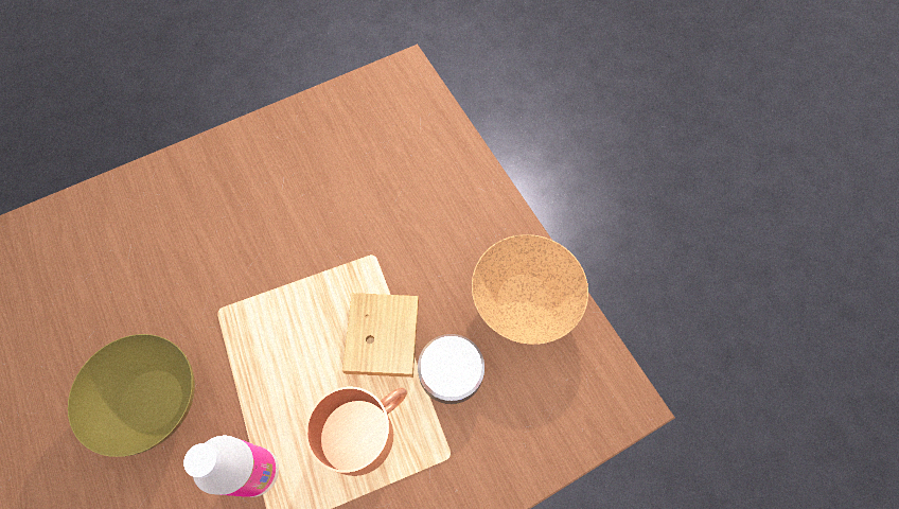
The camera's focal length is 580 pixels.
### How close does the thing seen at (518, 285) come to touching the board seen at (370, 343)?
78 mm

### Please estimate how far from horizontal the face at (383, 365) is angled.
0 deg

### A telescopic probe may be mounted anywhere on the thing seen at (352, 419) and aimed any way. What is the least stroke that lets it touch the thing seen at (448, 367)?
23 mm

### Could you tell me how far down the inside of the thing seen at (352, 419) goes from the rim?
78 mm

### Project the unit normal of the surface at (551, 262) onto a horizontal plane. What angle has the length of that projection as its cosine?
38 deg

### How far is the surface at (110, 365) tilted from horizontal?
58 deg

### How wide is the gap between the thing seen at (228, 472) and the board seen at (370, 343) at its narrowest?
127 mm

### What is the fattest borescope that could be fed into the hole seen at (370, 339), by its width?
12 mm

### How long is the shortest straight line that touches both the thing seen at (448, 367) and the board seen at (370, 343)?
6 mm

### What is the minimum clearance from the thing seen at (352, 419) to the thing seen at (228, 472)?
53 mm

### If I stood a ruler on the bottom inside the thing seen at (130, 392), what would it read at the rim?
54 mm

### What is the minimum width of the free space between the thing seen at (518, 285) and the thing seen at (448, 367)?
31 mm

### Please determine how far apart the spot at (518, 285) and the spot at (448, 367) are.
161 mm

